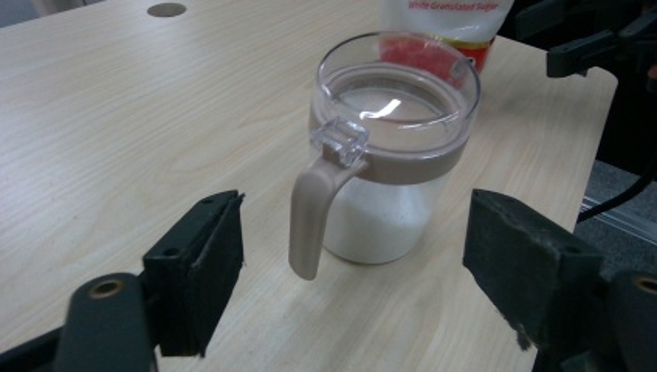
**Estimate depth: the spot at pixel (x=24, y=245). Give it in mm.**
Approx. 203 millimeters.

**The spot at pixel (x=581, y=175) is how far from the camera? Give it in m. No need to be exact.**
Approx. 0.28 meters.

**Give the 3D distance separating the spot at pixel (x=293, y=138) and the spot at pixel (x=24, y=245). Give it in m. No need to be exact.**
Approx. 0.19 meters.

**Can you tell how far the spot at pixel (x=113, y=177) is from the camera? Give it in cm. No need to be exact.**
Approx. 24 centimeters.

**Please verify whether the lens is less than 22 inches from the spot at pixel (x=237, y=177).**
Yes.

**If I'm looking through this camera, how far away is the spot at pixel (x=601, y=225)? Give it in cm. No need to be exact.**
Approx. 102 centimeters.

